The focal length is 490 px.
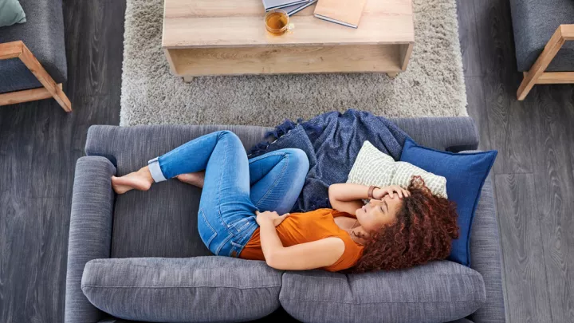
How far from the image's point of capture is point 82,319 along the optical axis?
1752 millimetres

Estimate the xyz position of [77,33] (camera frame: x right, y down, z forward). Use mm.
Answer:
(-1204, -734, 2809)

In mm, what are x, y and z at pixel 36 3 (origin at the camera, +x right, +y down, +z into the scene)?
(-1232, -776, 2398)

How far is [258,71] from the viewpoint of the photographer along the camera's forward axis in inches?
102

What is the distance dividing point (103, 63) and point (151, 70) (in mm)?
298

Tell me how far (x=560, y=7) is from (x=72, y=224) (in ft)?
7.95

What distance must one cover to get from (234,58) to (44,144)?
1111mm

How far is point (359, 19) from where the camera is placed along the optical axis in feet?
7.40

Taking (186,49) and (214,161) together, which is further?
(186,49)

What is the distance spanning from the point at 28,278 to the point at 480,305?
2039 millimetres

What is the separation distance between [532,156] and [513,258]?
0.56m

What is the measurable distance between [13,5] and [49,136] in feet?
2.23

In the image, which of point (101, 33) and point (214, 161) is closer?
point (214, 161)

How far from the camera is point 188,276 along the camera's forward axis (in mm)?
1629

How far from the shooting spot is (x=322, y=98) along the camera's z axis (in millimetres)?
2670

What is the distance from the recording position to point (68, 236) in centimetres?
245

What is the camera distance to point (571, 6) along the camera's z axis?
2381 mm

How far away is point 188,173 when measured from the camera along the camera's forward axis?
2.03m

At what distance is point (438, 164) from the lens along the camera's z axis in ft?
6.09

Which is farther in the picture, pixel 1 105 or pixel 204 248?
pixel 1 105

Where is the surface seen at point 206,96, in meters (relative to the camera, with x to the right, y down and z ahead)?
(-0.44, -0.35, 2.67)
